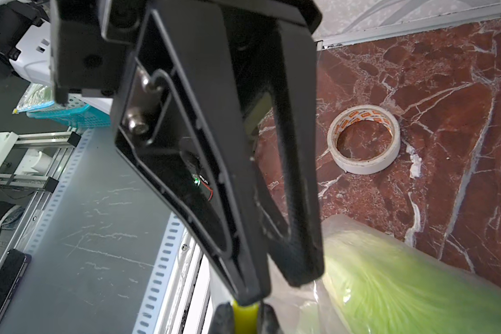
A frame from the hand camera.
Give me the side offset to the tape roll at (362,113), measured from the fingertips. Use a full sentence.
=> Measured left/right from the fingertips, the tape roll sits 17.2 cm to the right.
how far till the fingertips are even with the tape roll
Use a full sentence.
=> The forward distance from the fingertips along the gripper's pointing direction to the tape roll is 34.8 cm.
